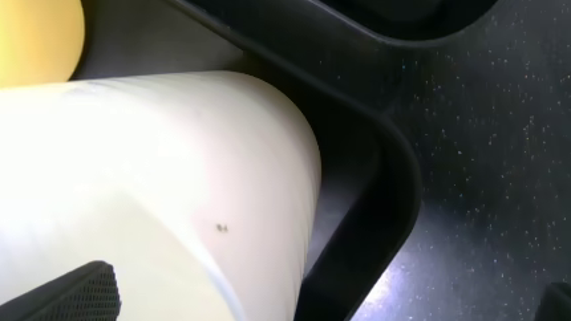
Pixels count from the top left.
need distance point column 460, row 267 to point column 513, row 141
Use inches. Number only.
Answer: 1.9
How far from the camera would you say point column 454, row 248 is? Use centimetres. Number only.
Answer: 14.8
